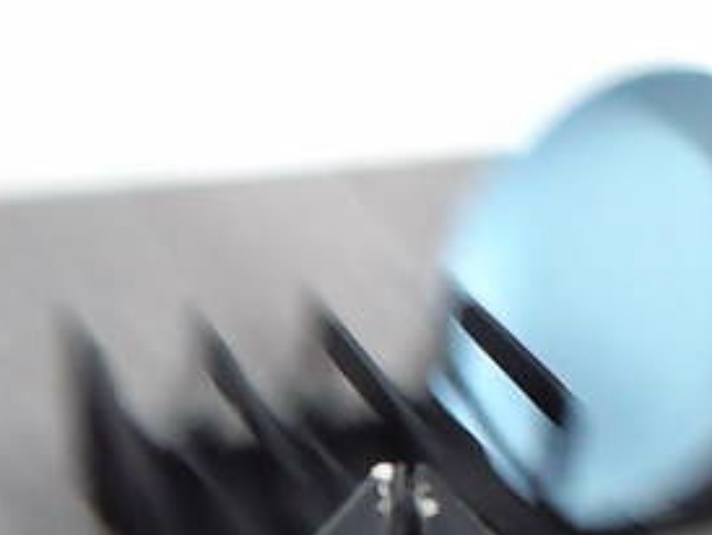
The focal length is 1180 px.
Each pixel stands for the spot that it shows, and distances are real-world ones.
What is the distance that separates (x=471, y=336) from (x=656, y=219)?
94mm

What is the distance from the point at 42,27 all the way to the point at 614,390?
477 millimetres

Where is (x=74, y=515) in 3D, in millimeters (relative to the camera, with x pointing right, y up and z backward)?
(-114, -101, -484)

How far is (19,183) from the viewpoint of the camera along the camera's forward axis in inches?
30.70

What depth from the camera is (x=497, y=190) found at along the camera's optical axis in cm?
55.4

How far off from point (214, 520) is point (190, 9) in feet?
1.50

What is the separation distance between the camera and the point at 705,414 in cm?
43.4

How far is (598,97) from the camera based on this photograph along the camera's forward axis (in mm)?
532

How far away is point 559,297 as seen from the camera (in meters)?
0.53

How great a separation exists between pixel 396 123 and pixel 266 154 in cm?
11.3

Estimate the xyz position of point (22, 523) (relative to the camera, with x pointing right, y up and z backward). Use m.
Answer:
(-0.133, -0.102, -0.479)

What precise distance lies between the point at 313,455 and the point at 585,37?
55.5 cm

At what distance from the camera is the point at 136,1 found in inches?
31.43

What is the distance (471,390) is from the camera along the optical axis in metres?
0.55

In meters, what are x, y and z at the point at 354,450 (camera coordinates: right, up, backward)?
(0.000, -0.079, -0.509)

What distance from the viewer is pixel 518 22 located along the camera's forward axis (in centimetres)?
91.1

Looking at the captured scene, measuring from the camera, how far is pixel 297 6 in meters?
0.84

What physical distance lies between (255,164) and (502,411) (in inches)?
14.03
